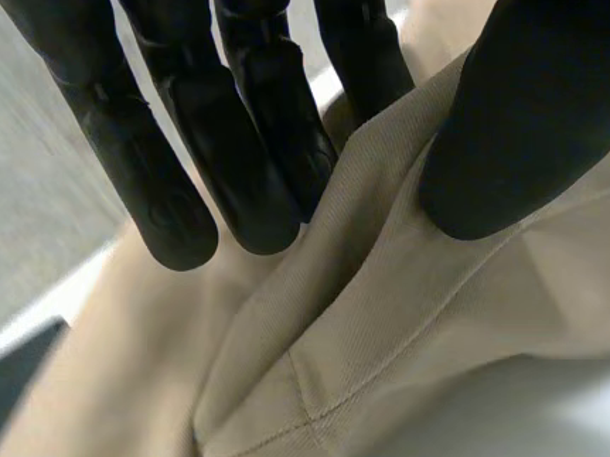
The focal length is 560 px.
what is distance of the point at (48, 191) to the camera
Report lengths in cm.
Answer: 62.5 cm
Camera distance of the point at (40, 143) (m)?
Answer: 0.617 m
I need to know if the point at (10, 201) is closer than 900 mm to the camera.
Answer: yes
